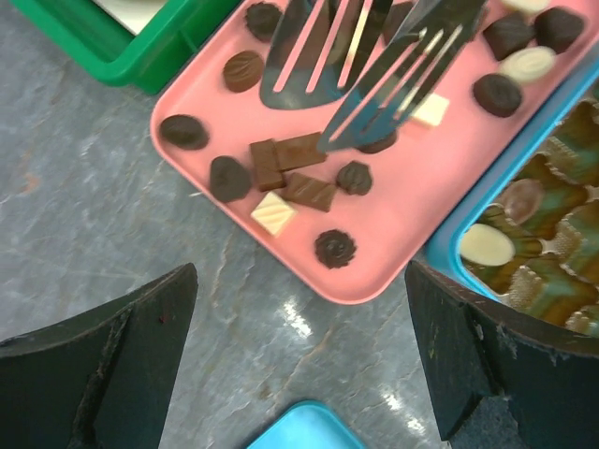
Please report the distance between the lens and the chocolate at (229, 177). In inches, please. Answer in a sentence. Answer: The estimated depth of the chocolate at (229, 177) from the camera is 10.4 in.
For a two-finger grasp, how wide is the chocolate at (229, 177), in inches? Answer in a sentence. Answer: The true width of the chocolate at (229, 177) is 1.2 in.
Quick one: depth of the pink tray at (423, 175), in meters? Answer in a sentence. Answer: Looking through the camera, the pink tray at (423, 175) is about 0.273 m away.
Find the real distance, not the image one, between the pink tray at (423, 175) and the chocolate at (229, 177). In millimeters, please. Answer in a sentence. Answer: Between the pink tray at (423, 175) and the chocolate at (229, 177), the distance is 143 mm.
